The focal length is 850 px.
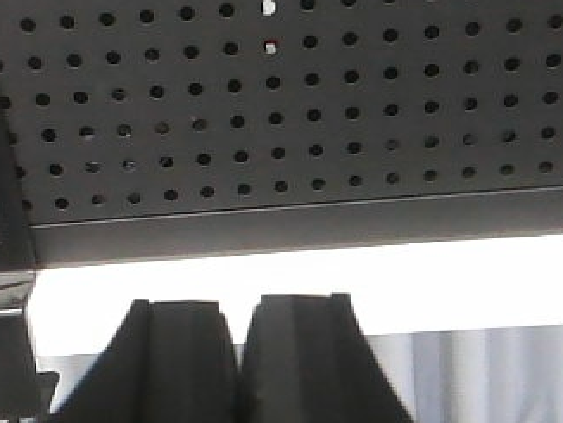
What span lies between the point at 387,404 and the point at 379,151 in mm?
287

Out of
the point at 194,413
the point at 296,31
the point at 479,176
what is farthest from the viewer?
the point at 479,176

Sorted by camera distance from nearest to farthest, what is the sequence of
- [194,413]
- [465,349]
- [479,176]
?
[194,413], [479,176], [465,349]

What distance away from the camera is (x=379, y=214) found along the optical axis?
386 mm

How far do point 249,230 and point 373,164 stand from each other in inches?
2.50

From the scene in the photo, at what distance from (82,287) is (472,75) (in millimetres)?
193

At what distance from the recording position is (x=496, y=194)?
0.382 meters

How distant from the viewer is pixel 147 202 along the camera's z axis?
378mm

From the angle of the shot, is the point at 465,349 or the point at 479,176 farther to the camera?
the point at 465,349

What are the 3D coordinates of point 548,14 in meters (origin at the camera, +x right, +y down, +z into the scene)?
(0.108, -0.080, 0.346)

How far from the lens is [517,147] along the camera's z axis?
14.65 inches

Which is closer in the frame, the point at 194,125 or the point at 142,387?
the point at 142,387

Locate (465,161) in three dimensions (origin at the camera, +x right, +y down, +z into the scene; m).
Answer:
(0.079, -0.022, 0.374)

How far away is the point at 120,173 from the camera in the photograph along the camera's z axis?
0.370 metres

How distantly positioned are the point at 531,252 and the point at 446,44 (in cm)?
10.5

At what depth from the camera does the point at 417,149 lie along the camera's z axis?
0.370 metres

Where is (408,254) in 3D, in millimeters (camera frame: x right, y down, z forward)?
(57, 19, 391)

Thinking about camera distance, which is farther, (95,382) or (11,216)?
(11,216)

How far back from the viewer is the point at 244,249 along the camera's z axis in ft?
1.289

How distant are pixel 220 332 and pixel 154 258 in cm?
29.5

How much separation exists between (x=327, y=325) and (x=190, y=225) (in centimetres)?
28.6

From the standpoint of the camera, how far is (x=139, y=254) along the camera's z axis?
1.283 ft

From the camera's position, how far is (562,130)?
37.0cm
